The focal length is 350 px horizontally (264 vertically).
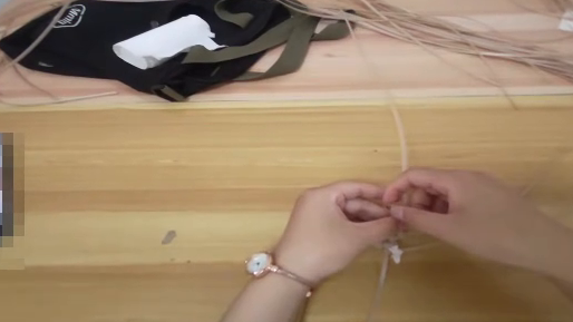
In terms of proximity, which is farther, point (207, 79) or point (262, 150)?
point (207, 79)

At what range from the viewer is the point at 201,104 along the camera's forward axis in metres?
0.422

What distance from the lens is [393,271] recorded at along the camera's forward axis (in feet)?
1.012

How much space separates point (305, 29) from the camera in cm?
48.5

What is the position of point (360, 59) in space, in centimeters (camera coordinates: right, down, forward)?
(9.9, -18.1, 44.9)

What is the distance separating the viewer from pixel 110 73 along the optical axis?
17.94 inches

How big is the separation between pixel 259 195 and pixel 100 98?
0.889 ft

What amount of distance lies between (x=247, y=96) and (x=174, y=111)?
0.090 meters

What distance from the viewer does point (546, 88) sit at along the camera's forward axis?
16.09 inches

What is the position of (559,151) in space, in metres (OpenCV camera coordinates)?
(0.287, -0.013, 0.369)

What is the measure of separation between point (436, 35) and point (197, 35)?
0.340m

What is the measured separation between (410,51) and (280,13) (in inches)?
8.44

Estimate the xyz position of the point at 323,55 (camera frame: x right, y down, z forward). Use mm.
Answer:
(51, -195, 462)

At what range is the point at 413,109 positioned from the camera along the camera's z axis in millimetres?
402

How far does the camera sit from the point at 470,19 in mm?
494

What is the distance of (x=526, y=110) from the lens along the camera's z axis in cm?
39.7

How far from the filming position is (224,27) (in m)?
0.482

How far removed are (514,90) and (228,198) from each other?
1.228 feet

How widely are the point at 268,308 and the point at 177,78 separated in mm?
314
